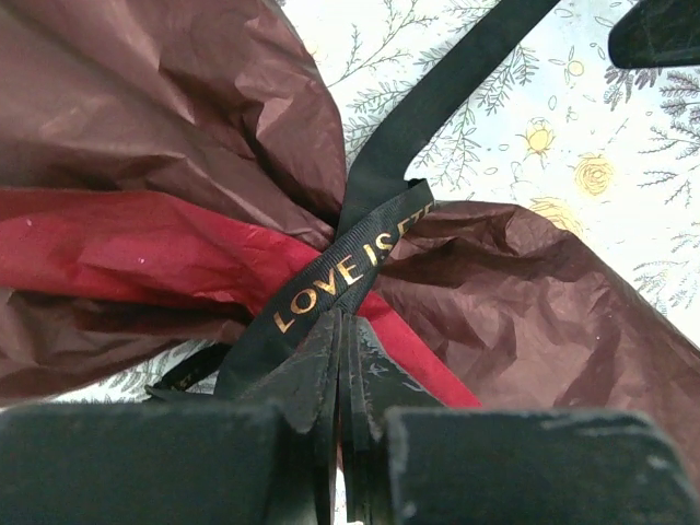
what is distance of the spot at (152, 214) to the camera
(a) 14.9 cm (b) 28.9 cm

a

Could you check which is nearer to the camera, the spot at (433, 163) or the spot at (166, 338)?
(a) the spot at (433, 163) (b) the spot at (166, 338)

b

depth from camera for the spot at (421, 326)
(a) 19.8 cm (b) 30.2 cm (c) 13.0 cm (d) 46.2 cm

a

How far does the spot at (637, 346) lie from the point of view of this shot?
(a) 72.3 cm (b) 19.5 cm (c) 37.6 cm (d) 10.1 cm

b

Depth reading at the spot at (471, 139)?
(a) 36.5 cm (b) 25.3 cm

b

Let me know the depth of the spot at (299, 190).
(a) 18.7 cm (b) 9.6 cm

a

